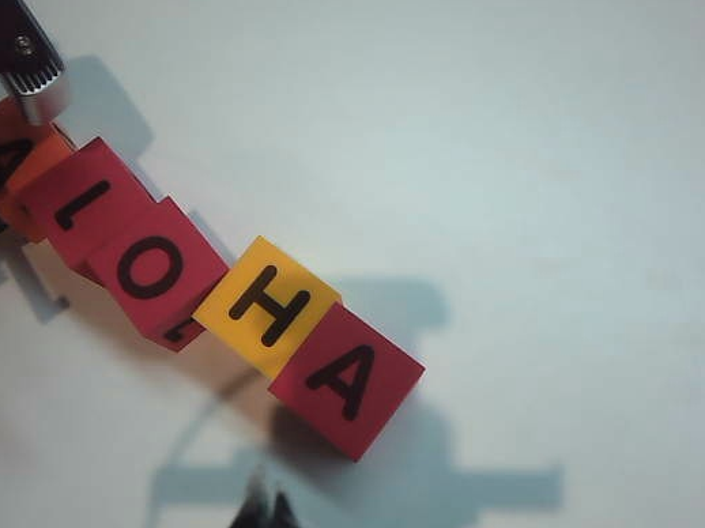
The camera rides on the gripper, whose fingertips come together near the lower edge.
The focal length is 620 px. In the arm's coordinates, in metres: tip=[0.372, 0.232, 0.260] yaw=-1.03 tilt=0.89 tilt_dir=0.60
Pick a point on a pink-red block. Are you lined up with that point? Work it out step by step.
Pink-red block: at (349, 377)
Spot straight below the gripper: (344, 492)
Offset right in the image ~ 0.004 m
Offset up in the image ~ 0.048 m
Image right, in the arm's axes = (cos(yaw), sin(yaw)) = (cos(-1.03), sin(-1.03)) = (0.515, -0.857)
Image up, in the arm's axes = (-sin(yaw), cos(yaw)) = (0.857, 0.515)
Move = offset right * image right + offset up * image up = 0.004 * (0.515, -0.857) + 0.048 * (0.857, 0.515) = (0.043, 0.021) m
New position = tip + move = (0.372, 0.232) + (0.043, 0.021) = (0.415, 0.253) m
Length of the move = sqrt(0.043**2 + 0.021**2) = 0.048 m
Lined up (within 0.02 m)? 0.048 >= 0.02, so no
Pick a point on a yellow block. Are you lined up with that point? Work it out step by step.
Yellow block: at (270, 301)
Spot straight below the gripper: (344, 492)
Offset right in the image ~ -0.032 m
Offset up in the image ~ 0.082 m
Image right, in the arm's axes = (cos(yaw), sin(yaw)) = (cos(-1.03), sin(-1.03)) = (0.515, -0.857)
Image up, in the arm's axes = (-sin(yaw), cos(yaw)) = (0.857, 0.515)
Move = offset right * image right + offset up * image up = -0.032 * (0.515, -0.857) + 0.082 * (0.857, 0.515) = (0.054, 0.070) m
New position = tip + move = (0.372, 0.232) + (0.054, 0.070) = (0.426, 0.302) m
Length of the move = sqrt(0.054**2 + 0.070**2) = 0.088 m
Lined up (within 0.02 m)? 0.088 >= 0.02, so no
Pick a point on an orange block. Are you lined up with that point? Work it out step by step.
Orange block: at (3, 151)
Spot straight below the gripper: (344, 492)
Offset right in the image ~ -0.173 m
Offset up in the image ~ 0.161 m
Image right, in the arm's axes = (cos(yaw), sin(yaw)) = (cos(-1.03), sin(-1.03)) = (0.515, -0.857)
Image up, in the arm's axes = (-sin(yaw), cos(yaw)) = (0.857, 0.515)
Move = offset right * image right + offset up * image up = -0.173 * (0.515, -0.857) + 0.161 * (0.857, 0.515) = (0.049, 0.231) m
New position = tip + move = (0.372, 0.232) + (0.049, 0.231) = (0.421, 0.463) m
Length of the move = sqrt(0.049**2 + 0.231**2) = 0.236 m
Lined up (within 0.02 m)? 0.236 >= 0.02, so no
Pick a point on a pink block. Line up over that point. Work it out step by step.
Pink block: at (158, 267)
Spot straight below the gripper: (344, 492)
Offset right in the image ~ -0.087 m
Offset up in the image ~ 0.099 m
Image right, in the arm's axes = (cos(yaw), sin(yaw)) = (cos(-1.03), sin(-1.03)) = (0.515, -0.857)
Image up, in the arm's axes = (-sin(yaw), cos(yaw)) = (0.857, 0.515)
Move = offset right * image right + offset up * image up = -0.087 * (0.515, -0.857) + 0.099 * (0.857, 0.515) = (0.040, 0.126) m
New position = tip + move = (0.372, 0.232) + (0.040, 0.126) = (0.412, 0.358) m
Length of the move = sqrt(0.040**2 + 0.126**2) = 0.132 m
Already lined up (within 0.02 m)? 0.132 >= 0.02, so no
